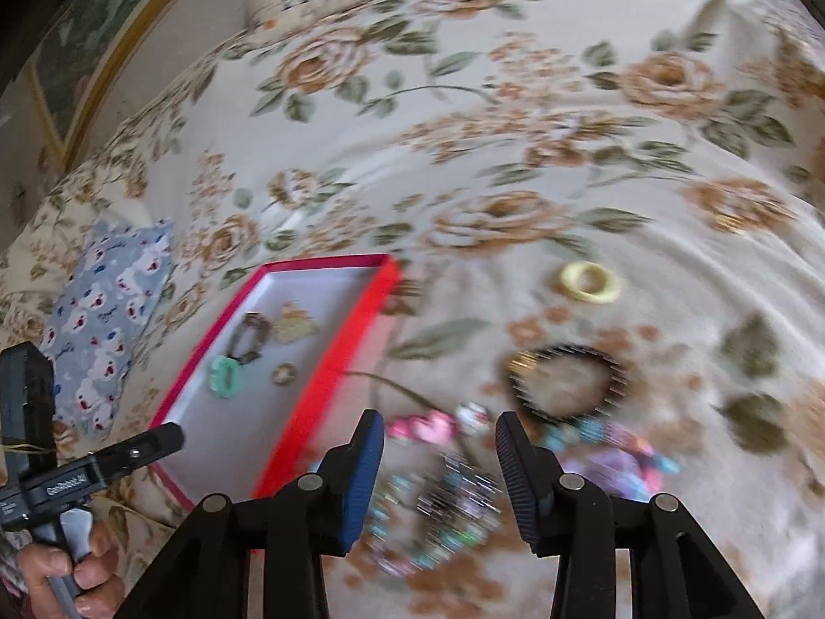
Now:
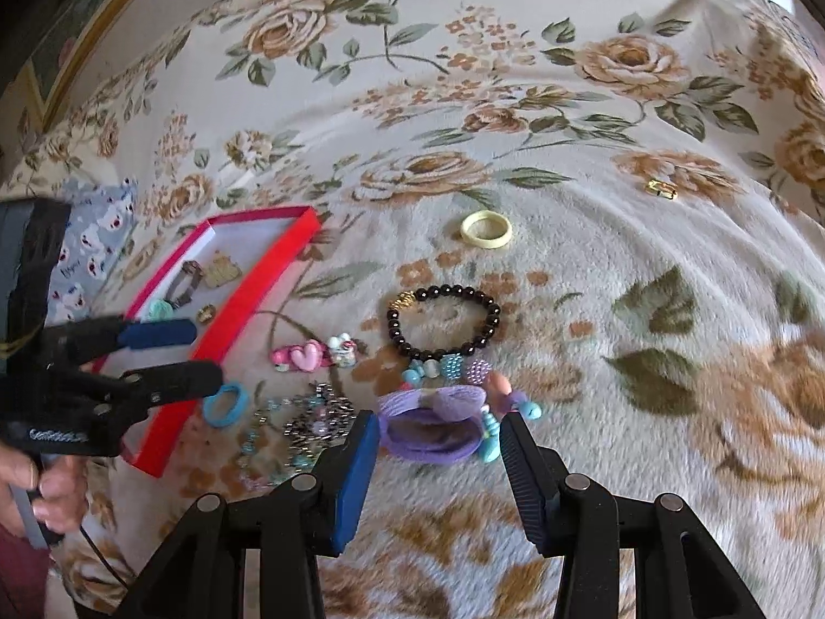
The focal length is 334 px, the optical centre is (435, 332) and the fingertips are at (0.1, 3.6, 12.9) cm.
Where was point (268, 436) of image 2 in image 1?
[399, 514]
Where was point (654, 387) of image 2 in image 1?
[755, 430]
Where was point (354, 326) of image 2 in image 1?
[473, 391]
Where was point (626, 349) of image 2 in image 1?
[731, 398]
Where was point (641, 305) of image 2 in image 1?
[734, 351]
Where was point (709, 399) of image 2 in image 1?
[795, 433]
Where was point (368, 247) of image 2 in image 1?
[466, 302]
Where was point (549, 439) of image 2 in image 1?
[684, 490]
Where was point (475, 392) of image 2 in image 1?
[621, 456]
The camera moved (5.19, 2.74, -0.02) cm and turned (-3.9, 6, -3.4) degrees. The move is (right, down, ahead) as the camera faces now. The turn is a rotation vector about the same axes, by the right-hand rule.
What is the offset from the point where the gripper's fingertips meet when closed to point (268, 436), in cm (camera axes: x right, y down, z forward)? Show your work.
Match in image 1: (399, 514)
Lens distortion: too large to triangulate
Estimated depth ≈ 16.2 cm
Right of the camera ≈ -9.3 cm
Down from the camera ≈ 5.7 cm
Offset = (right, down, depth) - fingertips = (-9.3, 5.7, 16.2) - (0.1, 3.6, 12.9) = (-9.4, 2.1, 3.3) cm
Would closing now pinch that exact spot? no
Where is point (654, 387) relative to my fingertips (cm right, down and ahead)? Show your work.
Match in image 1: (755, 430)
Lens distortion: too large to triangulate
Estimated depth ≈ 12.9 cm
Right of the camera ≈ 10.1 cm
Down from the camera ≈ 2.6 cm
Offset = (right, down, depth) - fingertips = (10.1, 2.6, 12.9) - (0.1, 3.6, 12.9) = (10.0, -1.0, 0.0) cm
Would closing now pinch that exact spot? no
